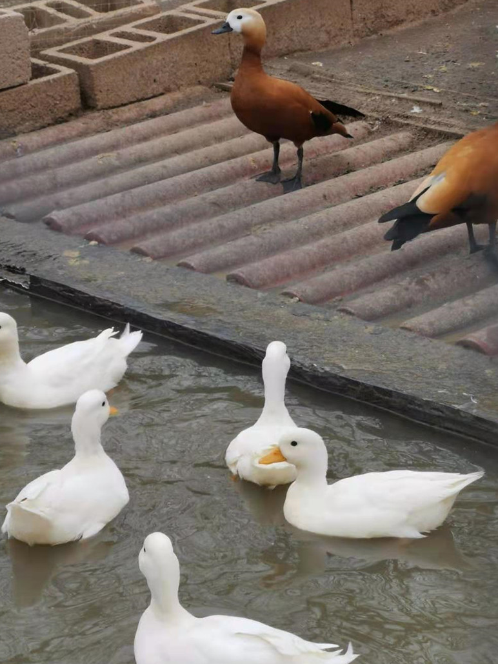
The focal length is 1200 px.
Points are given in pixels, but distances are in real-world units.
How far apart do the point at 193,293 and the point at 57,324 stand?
796 mm

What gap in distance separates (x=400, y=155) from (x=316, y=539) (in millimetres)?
4220

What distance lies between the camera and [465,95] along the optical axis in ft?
29.4

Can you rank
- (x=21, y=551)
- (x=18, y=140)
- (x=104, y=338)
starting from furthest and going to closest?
(x=18, y=140)
(x=104, y=338)
(x=21, y=551)

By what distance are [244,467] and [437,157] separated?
3777mm

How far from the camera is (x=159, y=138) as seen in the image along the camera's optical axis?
8.76 metres

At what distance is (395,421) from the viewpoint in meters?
5.45

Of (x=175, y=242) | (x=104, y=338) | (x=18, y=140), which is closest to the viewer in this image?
(x=104, y=338)

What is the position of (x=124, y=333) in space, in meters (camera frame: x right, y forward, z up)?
(-0.63, 6.11, -0.01)

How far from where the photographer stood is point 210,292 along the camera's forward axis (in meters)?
6.52

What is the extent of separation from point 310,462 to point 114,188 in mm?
3872

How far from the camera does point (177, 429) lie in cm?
541

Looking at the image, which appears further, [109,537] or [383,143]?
[383,143]

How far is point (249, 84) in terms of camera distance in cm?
770

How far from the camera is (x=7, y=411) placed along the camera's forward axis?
5.77m

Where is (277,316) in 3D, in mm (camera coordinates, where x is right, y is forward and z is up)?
(146, 6211, 80)

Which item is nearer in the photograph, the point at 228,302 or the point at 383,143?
the point at 228,302

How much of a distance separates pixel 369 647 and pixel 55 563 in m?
1.31

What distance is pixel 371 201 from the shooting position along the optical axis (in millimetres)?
7386

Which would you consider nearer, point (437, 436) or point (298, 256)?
point (437, 436)

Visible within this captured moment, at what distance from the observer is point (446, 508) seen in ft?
15.0

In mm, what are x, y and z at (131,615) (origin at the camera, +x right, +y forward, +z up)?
(-407, 4149, -986)

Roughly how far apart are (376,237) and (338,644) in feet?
11.4
